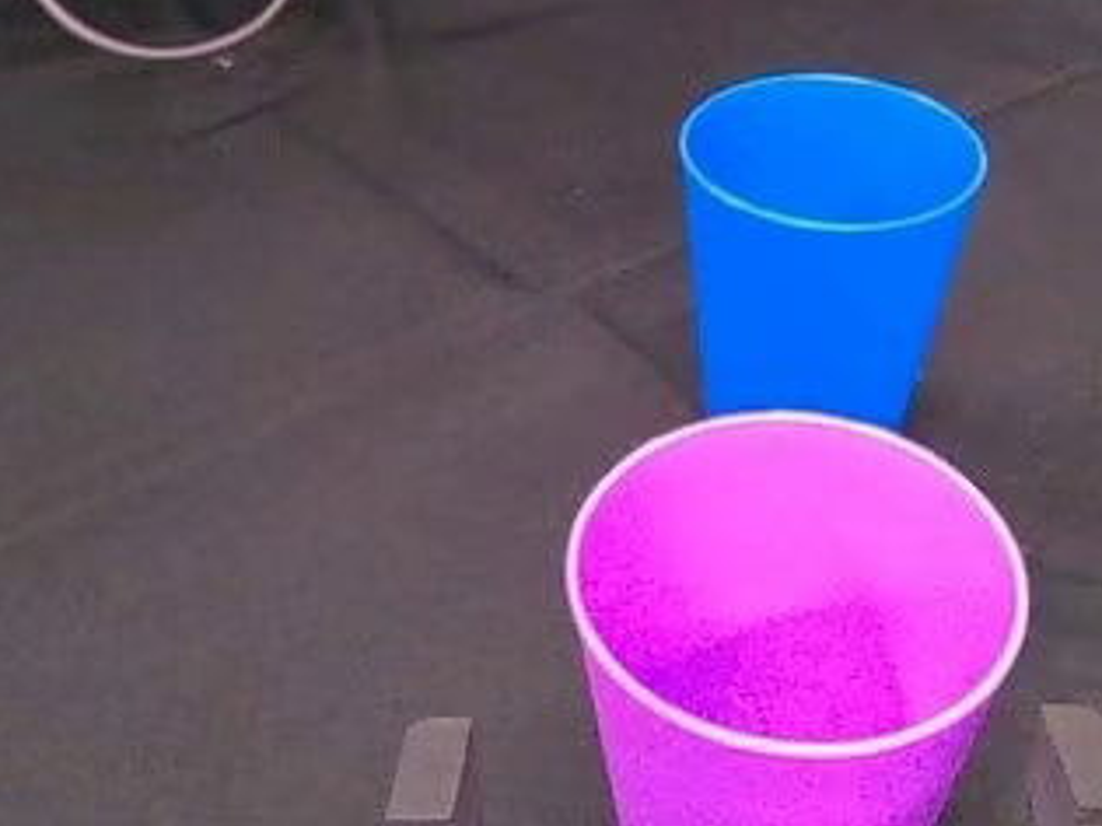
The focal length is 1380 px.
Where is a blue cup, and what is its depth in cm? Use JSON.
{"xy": [830, 183], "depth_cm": 32.3}
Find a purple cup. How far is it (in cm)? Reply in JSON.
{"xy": [799, 593], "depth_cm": 23.6}
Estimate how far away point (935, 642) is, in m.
0.220
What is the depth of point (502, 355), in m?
0.359
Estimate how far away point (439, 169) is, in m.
0.432
